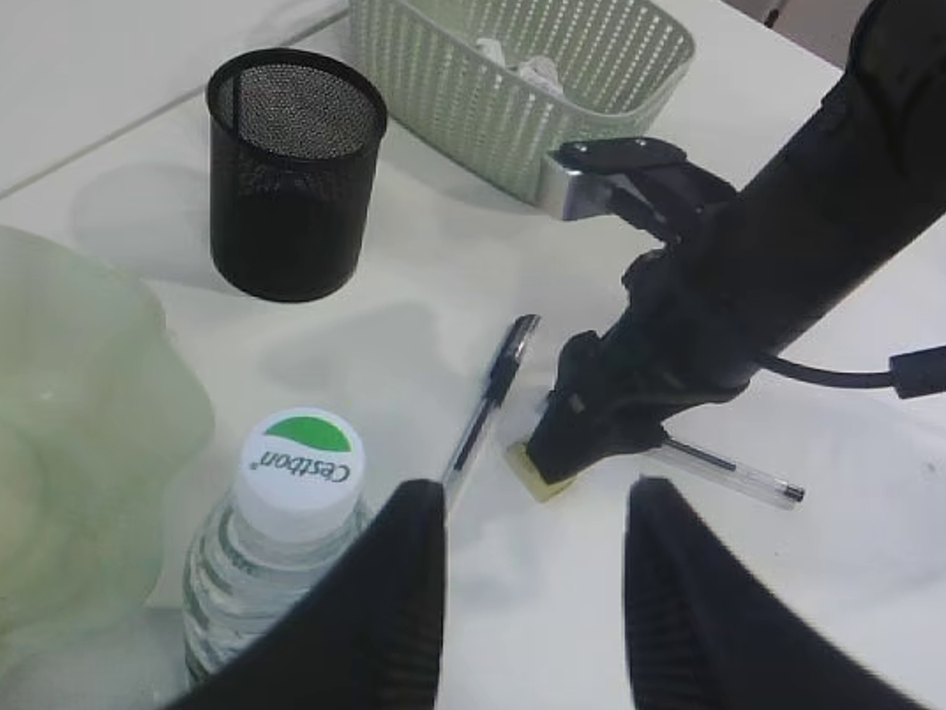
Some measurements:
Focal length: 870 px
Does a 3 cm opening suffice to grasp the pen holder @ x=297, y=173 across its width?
No.
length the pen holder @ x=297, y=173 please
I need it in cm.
About 13.0 cm, I think.
